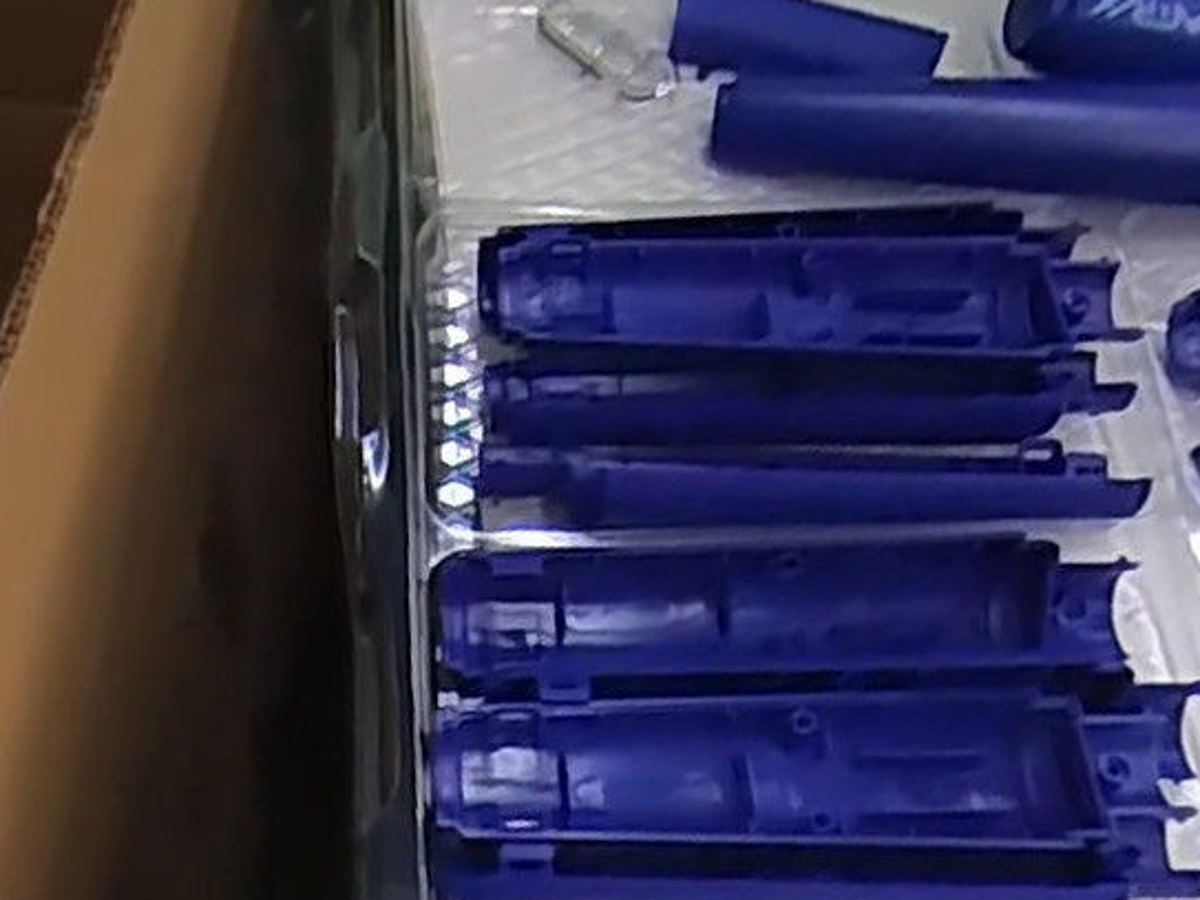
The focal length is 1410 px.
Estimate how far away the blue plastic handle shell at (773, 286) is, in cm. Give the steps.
Edge pixels: (483, 294), (1113, 294)
Actual span ≈ 16.7 cm
Span in pixels = 1113 - 483 = 630 px
Depth = focal length · actual span / span in pixels = 1410 · 16.7 / 630 = 37.4 cm
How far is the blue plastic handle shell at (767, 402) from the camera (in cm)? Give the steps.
Edge pixels: (480, 410), (1130, 402)
Actual span ≈ 17.1 cm
Span in pixels = √((1130 - 480)² + (410 - 402)²) = 650 px
Depth = focal length · actual span / span in pixels = 1410 · 17.1 / 650 = 37.1 cm
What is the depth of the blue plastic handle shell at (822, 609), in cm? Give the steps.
Edge pixels: (432, 627), (1111, 609)
Actual span ≈ 16.6 cm
Span in pixels = √((1111 - 432)² + (627 - 609)²) = 679 px
Depth = focal length · actual span / span in pixels = 1410 · 16.6 / 679 = 34.5 cm
